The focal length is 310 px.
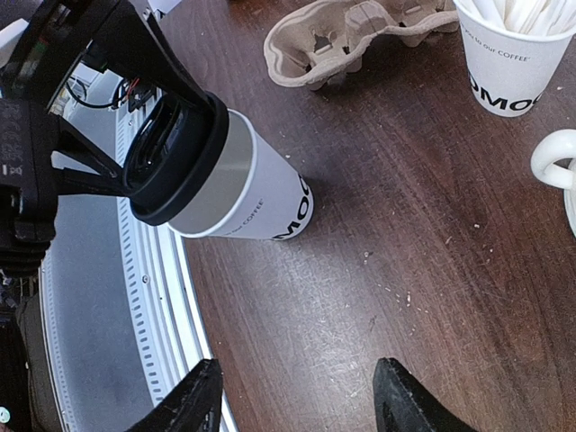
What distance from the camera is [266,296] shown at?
271 millimetres

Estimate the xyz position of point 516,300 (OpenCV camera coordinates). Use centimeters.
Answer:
(16.2, 6.3, 17.4)

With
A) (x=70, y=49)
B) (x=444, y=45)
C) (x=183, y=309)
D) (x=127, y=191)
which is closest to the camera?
(x=70, y=49)

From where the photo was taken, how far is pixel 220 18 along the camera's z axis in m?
0.416

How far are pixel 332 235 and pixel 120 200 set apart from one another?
346mm

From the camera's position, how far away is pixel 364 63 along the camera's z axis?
274 millimetres

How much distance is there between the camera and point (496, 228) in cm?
19.3

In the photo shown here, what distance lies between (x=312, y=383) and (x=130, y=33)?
0.269 m

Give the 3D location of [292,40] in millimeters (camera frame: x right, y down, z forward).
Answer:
(-1, -188, 294)

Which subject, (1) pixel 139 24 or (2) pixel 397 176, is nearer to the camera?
(1) pixel 139 24

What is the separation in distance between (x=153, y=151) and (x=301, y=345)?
19.2 centimetres

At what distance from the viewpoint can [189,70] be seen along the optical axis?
414 millimetres

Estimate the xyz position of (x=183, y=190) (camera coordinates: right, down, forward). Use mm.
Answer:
(-55, -12, 147)

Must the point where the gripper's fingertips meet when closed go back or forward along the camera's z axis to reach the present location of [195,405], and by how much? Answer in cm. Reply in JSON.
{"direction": "back", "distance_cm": 2.2}

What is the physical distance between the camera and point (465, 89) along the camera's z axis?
222 mm

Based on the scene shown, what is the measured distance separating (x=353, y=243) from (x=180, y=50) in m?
0.436

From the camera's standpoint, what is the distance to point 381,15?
229 mm

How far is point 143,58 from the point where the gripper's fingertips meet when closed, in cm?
13.8

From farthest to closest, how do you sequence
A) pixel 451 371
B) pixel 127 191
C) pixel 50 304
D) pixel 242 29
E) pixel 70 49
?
pixel 50 304 > pixel 242 29 > pixel 451 371 > pixel 127 191 > pixel 70 49

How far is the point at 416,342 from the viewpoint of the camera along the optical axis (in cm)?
20.3

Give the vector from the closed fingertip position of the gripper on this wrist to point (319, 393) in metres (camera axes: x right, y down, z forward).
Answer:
(0.021, 0.098, 0.136)

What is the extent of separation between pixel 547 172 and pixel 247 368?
11.74 inches

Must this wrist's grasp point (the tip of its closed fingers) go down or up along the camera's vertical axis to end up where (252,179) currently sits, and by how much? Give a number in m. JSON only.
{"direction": "up", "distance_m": 0.074}

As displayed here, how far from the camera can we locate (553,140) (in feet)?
0.426

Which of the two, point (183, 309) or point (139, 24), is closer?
point (139, 24)

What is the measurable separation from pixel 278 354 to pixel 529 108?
12.03 inches
